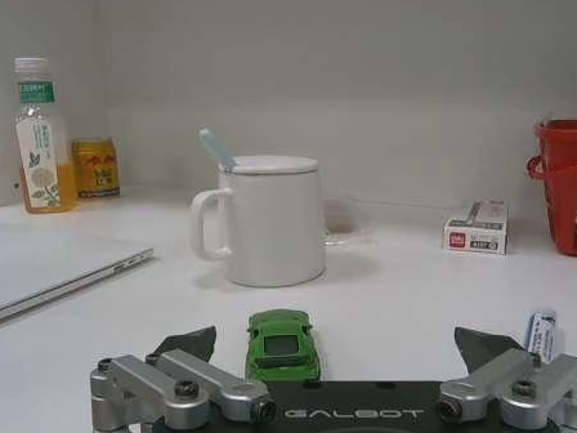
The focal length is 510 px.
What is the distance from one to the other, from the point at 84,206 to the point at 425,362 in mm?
585

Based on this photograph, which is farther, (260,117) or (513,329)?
(260,117)

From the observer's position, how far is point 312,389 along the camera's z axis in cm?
13.5

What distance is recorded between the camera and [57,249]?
0.48m

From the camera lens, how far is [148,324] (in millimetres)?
348

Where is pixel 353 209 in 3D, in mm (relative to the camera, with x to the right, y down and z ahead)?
(85, -9, 654)

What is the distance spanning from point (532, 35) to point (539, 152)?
136mm

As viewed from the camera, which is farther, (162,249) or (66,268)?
(162,249)

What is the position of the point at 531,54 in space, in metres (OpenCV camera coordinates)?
(0.282, -0.188, 0.571)

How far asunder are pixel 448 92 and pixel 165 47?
1.491 feet

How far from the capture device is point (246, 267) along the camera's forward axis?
0.40 meters

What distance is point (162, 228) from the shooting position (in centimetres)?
59.8

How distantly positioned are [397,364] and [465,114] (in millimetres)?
427

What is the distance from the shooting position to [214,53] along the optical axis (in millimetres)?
773

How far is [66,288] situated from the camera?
0.40m

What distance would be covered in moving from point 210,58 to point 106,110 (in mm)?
244

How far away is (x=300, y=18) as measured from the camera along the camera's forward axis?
695 mm

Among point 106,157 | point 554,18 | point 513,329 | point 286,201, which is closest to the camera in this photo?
point 513,329

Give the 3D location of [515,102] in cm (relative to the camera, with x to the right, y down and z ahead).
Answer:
(27.2, -13.6, 59.0)

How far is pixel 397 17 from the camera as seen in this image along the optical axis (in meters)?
0.63

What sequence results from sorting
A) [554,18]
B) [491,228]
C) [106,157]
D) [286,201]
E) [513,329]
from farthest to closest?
[106,157] → [554,18] → [491,228] → [286,201] → [513,329]

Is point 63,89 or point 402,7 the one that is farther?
point 63,89

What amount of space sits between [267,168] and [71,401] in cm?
20.6
